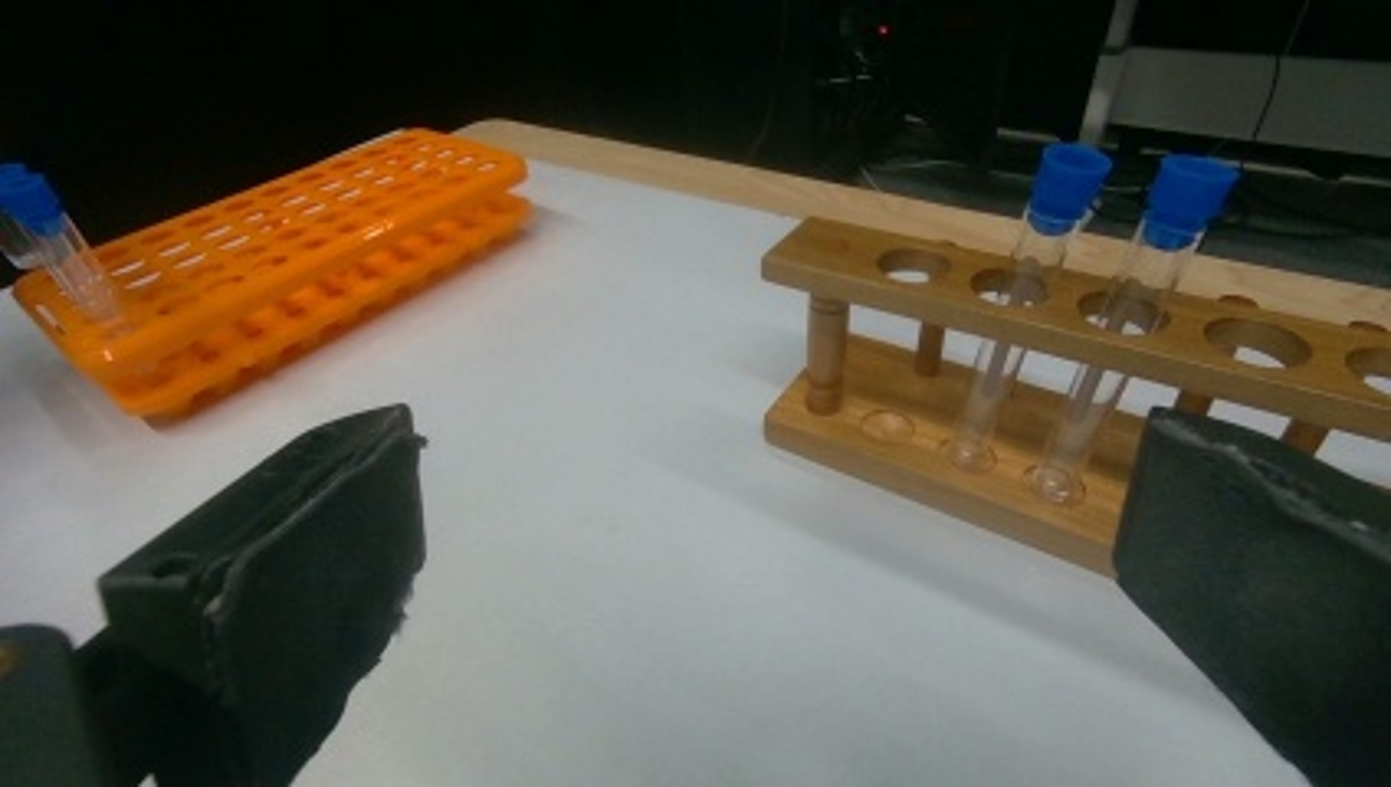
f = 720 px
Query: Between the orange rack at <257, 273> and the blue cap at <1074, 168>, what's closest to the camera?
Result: The blue cap.
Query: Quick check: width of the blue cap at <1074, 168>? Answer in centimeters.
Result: ~1.5 cm.
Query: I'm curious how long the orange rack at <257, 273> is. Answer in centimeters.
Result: ~23.1 cm.
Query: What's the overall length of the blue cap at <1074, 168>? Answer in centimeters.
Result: ~2.4 cm.
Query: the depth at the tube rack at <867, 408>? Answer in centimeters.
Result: ~27.8 cm.
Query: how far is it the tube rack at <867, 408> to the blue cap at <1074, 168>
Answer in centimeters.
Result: ~12.0 cm.
